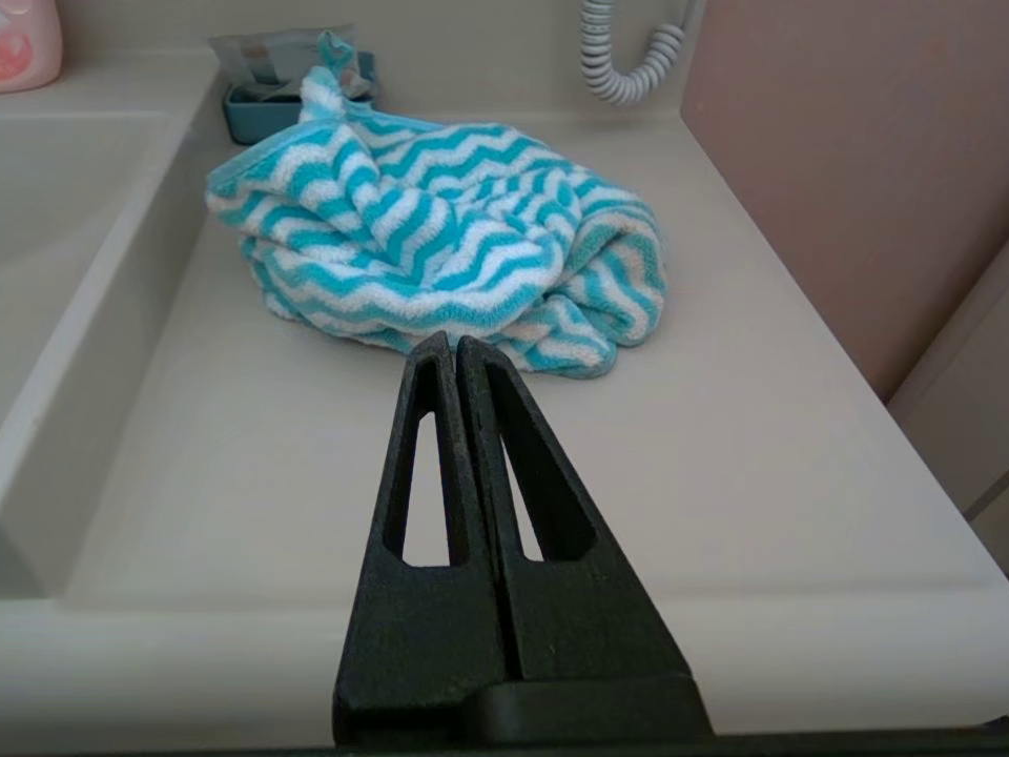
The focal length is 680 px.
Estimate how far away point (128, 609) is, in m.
0.277
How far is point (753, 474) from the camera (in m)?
0.305
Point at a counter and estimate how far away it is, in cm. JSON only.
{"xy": [262, 474], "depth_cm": 32.0}
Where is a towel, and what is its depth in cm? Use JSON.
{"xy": [440, 230], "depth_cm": 30.9}
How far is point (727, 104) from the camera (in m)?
0.548
